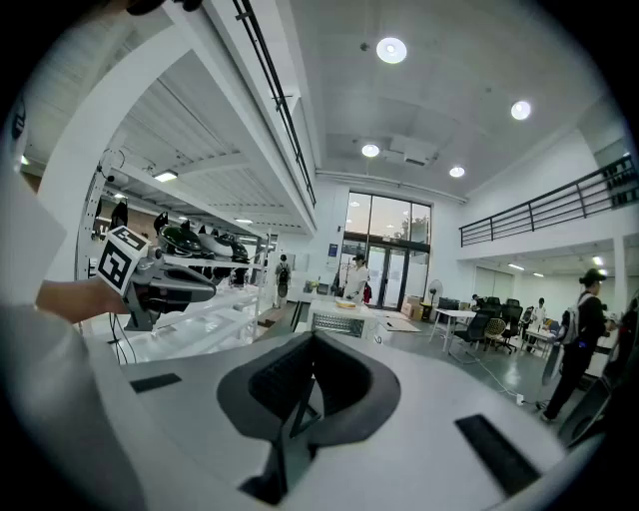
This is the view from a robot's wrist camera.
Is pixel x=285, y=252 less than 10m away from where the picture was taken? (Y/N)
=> Y
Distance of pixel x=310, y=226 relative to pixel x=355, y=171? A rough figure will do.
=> 306cm
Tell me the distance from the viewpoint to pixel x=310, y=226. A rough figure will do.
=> 434cm
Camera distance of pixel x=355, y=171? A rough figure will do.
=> 521cm
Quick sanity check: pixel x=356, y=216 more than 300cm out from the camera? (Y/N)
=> Y
